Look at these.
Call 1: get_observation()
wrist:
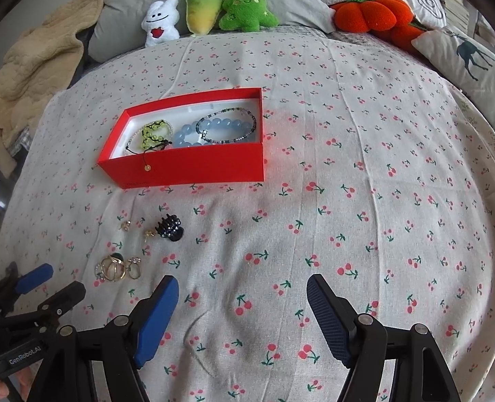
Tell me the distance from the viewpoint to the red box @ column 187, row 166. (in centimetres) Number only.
19.7

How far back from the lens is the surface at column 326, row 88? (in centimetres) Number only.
29.9

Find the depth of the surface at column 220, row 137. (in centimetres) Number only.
20.4

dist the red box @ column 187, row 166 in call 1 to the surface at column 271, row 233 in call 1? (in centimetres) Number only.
10.1

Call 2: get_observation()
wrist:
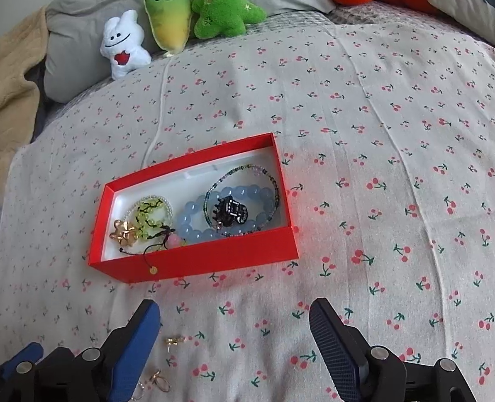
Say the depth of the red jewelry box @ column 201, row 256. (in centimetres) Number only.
18.4

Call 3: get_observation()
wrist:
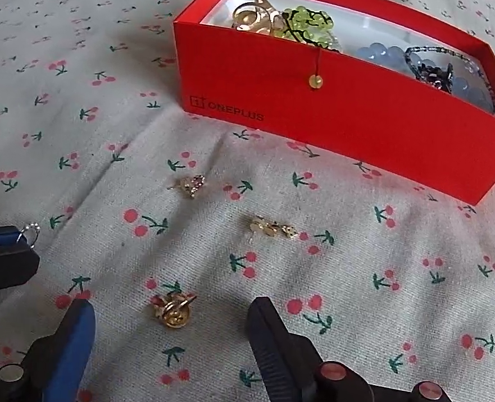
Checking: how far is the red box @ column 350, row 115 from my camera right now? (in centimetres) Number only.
15.3

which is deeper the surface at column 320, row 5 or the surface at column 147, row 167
surface at column 320, row 5

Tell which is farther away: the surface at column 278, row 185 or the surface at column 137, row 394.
surface at column 278, row 185

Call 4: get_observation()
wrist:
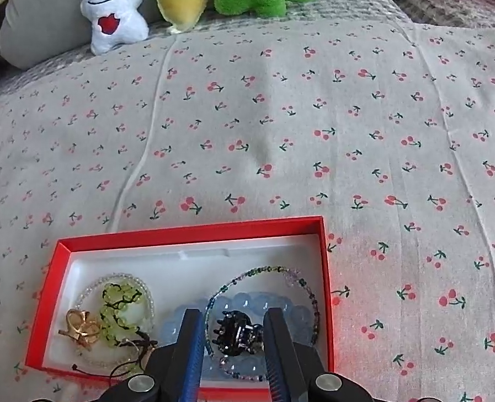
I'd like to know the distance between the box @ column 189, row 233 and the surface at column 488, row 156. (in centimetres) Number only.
26.8

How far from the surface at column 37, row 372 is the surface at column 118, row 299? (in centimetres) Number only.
10.6

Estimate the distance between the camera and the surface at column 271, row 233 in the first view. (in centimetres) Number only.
18.0

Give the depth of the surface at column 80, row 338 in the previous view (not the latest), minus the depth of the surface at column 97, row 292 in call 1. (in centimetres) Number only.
-7.2

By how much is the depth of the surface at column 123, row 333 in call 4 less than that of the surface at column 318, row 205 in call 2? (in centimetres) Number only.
4.5

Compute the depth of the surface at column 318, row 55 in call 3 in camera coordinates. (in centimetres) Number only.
13.5

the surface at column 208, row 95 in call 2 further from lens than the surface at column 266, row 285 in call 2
Yes

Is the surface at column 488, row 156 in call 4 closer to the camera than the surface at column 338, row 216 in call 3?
No

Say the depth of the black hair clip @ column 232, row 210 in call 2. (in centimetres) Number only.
19.1

